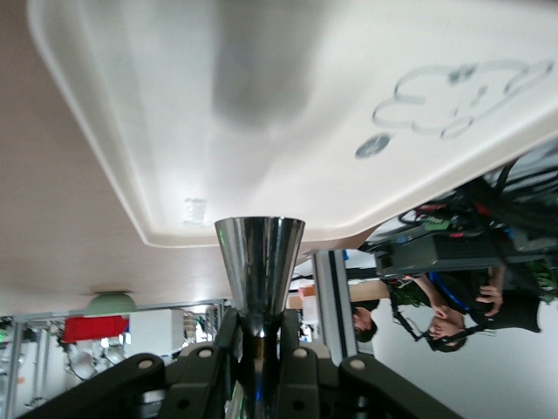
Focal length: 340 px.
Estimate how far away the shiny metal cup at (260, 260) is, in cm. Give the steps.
True size: about 4.7 cm
Opposite edges: (260, 217), (260, 337)
Size in pixels = 337 - 217 = 120 px
Depth = focal length * true size / size in pixels = 340 * 4.7 / 120 = 13.3 cm
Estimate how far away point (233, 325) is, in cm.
14.2
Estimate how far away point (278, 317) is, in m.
0.137
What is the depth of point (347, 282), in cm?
49.9
